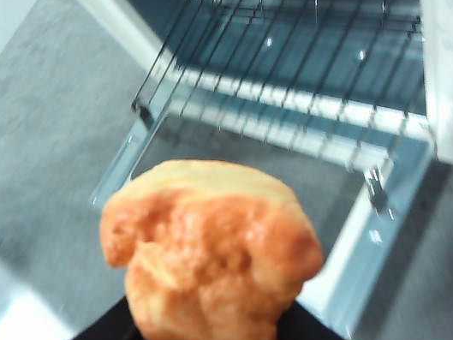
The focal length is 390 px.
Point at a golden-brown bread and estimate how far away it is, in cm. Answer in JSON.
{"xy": [211, 256], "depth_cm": 7.5}
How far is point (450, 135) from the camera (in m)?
0.25
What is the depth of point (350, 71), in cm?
36.4
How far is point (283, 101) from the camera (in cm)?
33.9
